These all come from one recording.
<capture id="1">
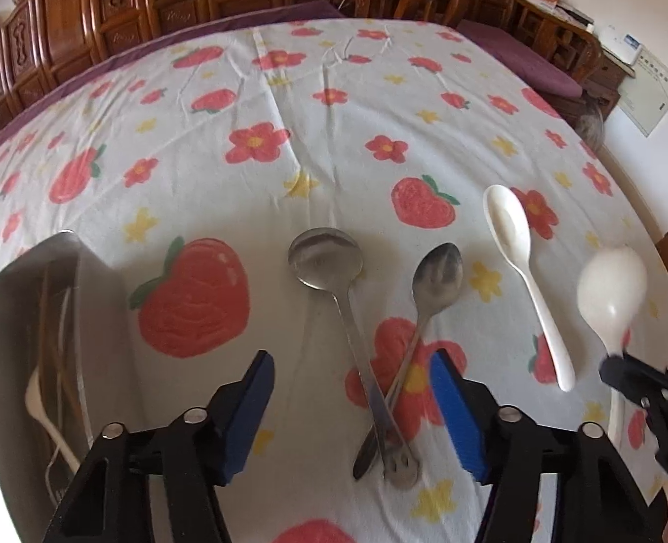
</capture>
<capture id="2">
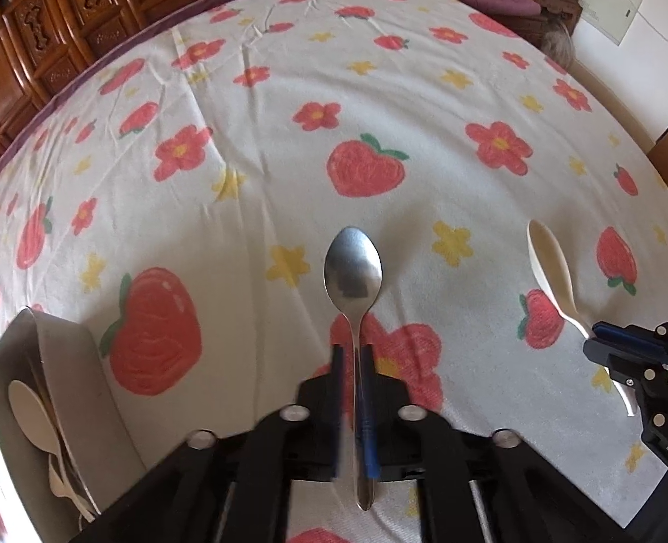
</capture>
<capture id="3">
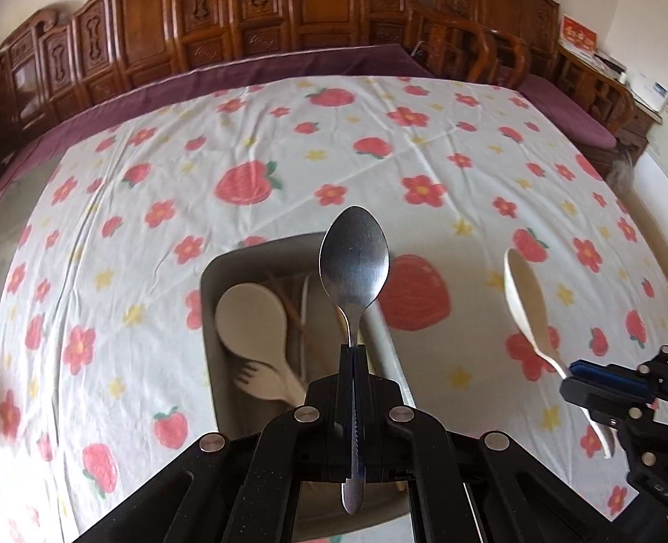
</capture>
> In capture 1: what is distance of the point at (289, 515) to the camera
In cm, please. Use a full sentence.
From where the picture was taken, the point at (289, 515) is about 11.9 centimetres away.
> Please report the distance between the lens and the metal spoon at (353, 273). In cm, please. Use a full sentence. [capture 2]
Looking through the camera, the metal spoon at (353, 273) is about 15.7 centimetres away.
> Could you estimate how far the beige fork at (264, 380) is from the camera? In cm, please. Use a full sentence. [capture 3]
The beige fork at (264, 380) lies at roughly 20.5 centimetres from the camera.
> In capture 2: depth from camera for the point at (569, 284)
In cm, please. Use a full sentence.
The distance between the camera and the point at (569, 284) comes out to 14.8 centimetres.
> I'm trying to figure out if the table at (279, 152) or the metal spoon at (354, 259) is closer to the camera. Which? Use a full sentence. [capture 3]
Of the table at (279, 152) and the metal spoon at (354, 259), the one in front from the camera's view is the metal spoon.
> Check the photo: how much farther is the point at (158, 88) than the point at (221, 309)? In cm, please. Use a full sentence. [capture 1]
The offset in depth of the point at (158, 88) relative to the point at (221, 309) is 12.0 centimetres.
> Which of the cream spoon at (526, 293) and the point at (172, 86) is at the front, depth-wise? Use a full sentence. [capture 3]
In the comparison between the cream spoon at (526, 293) and the point at (172, 86), the closer to the camera is the cream spoon at (526, 293).
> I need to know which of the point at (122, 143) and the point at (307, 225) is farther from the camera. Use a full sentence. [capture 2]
Checking the point at (122, 143) against the point at (307, 225), the farther from the camera turns out to be the point at (122, 143).
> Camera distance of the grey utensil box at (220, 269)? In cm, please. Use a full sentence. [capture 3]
The estimated depth of the grey utensil box at (220, 269) from the camera is 22.8 centimetres.
